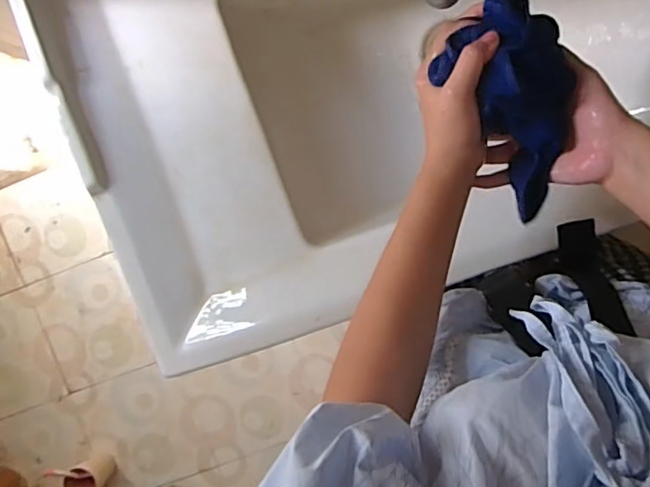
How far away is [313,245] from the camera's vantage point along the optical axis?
56.6 centimetres

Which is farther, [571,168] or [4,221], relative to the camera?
[4,221]

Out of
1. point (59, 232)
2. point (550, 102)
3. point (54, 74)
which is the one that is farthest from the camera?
point (59, 232)

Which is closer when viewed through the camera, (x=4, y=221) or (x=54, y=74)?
(x=54, y=74)

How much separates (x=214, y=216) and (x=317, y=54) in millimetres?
205

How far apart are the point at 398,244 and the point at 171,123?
29.4cm

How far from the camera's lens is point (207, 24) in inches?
21.95

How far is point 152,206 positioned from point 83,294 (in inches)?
37.80

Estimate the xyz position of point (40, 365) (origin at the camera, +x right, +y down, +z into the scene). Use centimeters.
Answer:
(-69.8, 29.9, 145.4)

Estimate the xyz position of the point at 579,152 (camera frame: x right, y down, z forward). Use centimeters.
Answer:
(19.3, -6.9, 40.8)

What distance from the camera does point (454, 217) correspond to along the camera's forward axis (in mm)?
415

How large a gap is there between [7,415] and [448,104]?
1.480 meters

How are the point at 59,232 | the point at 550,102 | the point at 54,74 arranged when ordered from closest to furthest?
1. the point at 550,102
2. the point at 54,74
3. the point at 59,232

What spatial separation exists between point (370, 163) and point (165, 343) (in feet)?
0.920

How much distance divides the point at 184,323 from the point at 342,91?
0.968 feet

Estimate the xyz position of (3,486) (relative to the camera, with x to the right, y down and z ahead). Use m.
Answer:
(-0.788, 0.596, 1.474)

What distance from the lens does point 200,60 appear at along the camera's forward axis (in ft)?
1.845

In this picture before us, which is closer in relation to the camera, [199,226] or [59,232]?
[199,226]

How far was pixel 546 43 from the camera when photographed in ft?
1.279

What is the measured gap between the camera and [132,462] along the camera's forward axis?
1.452m

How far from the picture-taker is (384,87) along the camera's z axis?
0.613 metres

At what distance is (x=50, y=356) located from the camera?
145.6 cm

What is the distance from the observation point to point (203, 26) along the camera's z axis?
558mm
